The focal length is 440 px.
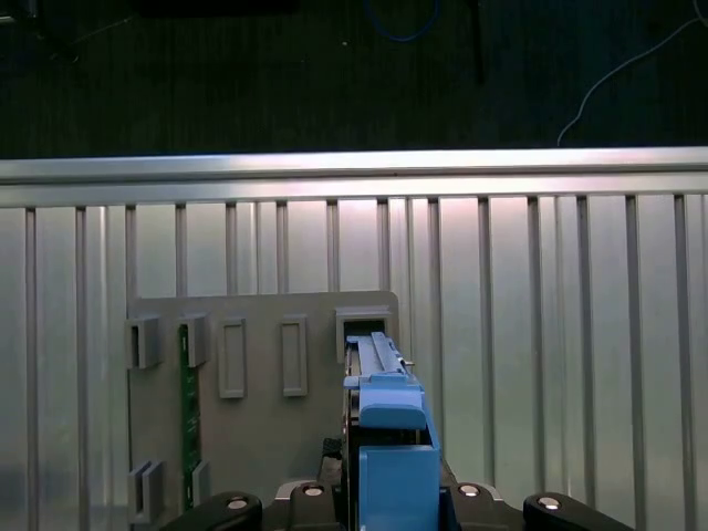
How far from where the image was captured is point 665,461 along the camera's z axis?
34.3 centimetres

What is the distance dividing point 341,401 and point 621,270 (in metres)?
0.244

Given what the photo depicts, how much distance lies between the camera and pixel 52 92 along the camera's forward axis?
45.26 inches

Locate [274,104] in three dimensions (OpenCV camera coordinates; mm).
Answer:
(-211, -439, 1152)

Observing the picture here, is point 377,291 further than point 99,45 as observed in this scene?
No

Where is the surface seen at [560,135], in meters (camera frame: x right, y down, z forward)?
(0.550, -0.362, 1.162)

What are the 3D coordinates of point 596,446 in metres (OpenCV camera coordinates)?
(0.191, 0.139, 0.343)

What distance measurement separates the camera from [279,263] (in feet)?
1.118

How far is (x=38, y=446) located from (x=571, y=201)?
18.09 inches

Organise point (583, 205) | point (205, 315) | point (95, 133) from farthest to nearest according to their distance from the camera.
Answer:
point (95, 133) → point (583, 205) → point (205, 315)

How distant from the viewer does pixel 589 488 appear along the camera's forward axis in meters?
0.343

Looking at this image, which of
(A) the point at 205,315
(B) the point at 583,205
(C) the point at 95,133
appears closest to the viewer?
(A) the point at 205,315

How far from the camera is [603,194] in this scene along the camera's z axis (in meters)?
0.347

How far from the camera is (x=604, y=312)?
34.5cm

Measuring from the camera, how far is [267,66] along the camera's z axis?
1.155 metres

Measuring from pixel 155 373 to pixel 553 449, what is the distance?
315 millimetres

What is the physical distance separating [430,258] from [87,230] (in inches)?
10.56

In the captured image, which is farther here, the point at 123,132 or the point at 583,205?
the point at 123,132

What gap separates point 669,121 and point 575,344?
1.166 m

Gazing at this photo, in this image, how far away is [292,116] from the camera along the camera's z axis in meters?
1.152

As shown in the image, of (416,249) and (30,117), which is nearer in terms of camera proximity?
(416,249)

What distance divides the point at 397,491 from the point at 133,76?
4.363 feet

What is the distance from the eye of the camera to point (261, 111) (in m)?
1.151
